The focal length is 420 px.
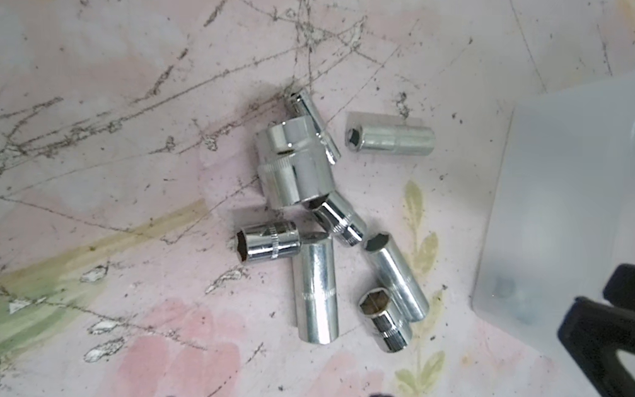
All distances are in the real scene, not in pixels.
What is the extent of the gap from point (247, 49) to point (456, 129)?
13.5 cm

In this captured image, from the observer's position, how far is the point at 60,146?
15.2 centimetres

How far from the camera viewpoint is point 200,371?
18.9 centimetres

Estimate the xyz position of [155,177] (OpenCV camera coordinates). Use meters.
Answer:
(-0.069, -0.009, 0.172)

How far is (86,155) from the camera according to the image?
0.515ft

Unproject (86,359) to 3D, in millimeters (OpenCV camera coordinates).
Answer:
(-94, 61, 164)

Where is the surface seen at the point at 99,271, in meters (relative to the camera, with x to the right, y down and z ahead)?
(-0.089, 0.027, 0.164)

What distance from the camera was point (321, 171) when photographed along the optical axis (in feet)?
0.584

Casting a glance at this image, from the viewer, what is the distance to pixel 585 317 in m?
0.147

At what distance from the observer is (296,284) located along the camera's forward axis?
202 millimetres

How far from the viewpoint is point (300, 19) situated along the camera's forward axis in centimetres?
20.0

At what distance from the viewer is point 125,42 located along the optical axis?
0.161 metres

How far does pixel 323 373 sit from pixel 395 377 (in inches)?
1.95

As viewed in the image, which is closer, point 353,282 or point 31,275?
point 31,275

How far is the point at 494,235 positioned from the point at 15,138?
0.258 meters

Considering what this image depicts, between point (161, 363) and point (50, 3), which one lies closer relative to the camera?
point (50, 3)

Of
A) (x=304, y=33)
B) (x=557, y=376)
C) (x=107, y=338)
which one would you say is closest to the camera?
(x=107, y=338)

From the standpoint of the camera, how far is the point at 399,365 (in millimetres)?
253

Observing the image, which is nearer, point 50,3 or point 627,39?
point 50,3

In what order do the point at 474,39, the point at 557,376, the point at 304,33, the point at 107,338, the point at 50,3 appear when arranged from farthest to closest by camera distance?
the point at 557,376 > the point at 474,39 > the point at 304,33 > the point at 107,338 > the point at 50,3

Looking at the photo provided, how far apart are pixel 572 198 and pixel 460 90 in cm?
7.9

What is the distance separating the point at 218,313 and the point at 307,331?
42mm

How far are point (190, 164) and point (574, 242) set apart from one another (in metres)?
0.193
